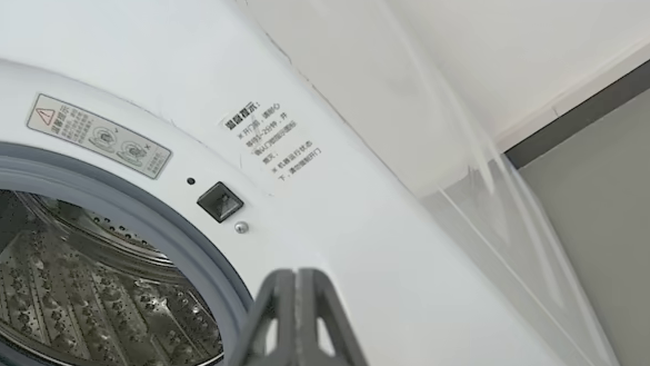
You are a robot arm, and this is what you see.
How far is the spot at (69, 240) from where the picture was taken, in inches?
It's roughly 31 in from the lens.
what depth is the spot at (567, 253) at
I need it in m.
About 0.78 m.
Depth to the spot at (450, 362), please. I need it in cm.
It's roughly 39 cm from the lens.
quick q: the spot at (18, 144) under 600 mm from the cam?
Yep.
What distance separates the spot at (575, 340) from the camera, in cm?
Around 46 cm.
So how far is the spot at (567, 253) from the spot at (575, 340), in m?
0.35 m or so.
